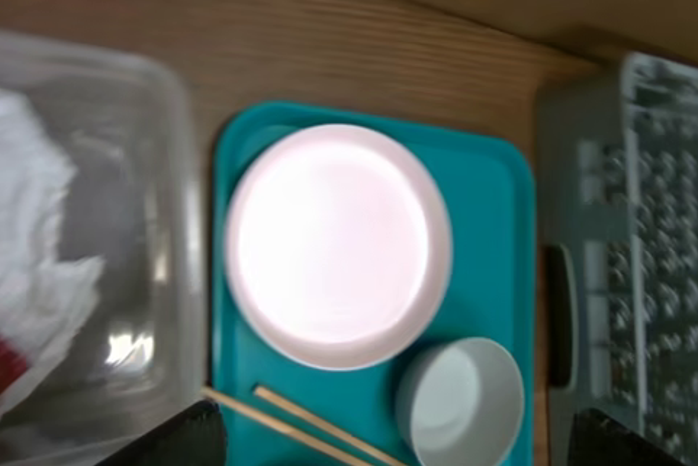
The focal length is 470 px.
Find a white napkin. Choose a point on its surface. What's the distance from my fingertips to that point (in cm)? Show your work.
Where the fingertips would meet: pixel (394, 425), depth ~ 9.5 cm
White napkin: pixel (6, 285), depth ~ 24.8 cm
Forward = object depth - fingertip depth = 24.8 - 9.5 = 15.3 cm
Right of the fingertips ~ -20.8 cm
Down from the fingertips ~ -2.0 cm
Straight-line distance = sqrt(forward**2 + right**2 + down**2) = sqrt(15.3**2 + (-20.8)**2 + (-2.0)**2) = 25.9 cm
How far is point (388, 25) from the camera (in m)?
0.40
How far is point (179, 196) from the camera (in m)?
0.31
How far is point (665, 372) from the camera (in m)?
0.55
